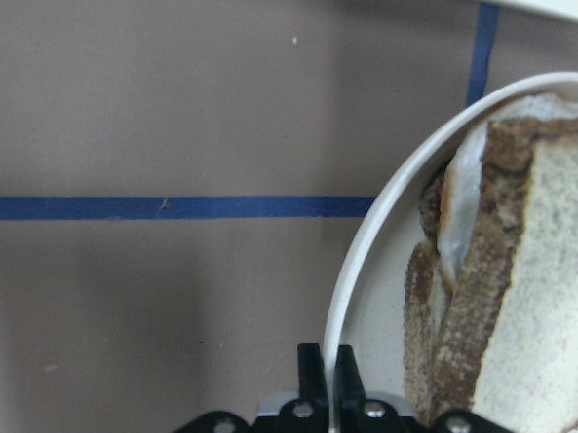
The estimated depth of the spot at pixel (384, 211) from the camera is 16.0 centimeters.
The spot at pixel (428, 311) and the spot at pixel (327, 206) differ in depth, and the closer of them is the spot at pixel (428, 311).
Of the spot at pixel (39, 4) and the spot at pixel (320, 242), the lower depth value goes to the spot at pixel (39, 4).
From where the picture was taken, the spot at pixel (469, 333) is about 14.8 centimeters away.
The actual distance between the spot at pixel (39, 4) and the spot at pixel (384, 211) is close to 15.0 centimeters.
The spot at pixel (134, 198) lies at roughly 19.4 centimeters from the camera.
Straight-line distance, the spot at pixel (428, 311) to the spot at pixel (469, 333): 1.5 centimeters.
